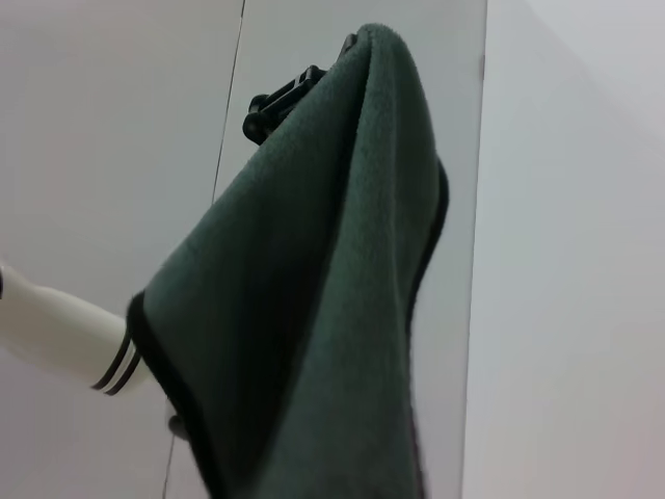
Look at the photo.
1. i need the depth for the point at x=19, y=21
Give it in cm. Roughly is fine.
74 centimeters.
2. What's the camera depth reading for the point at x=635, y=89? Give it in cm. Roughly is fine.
78 centimeters.
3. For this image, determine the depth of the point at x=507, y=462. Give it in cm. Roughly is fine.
84 centimeters.
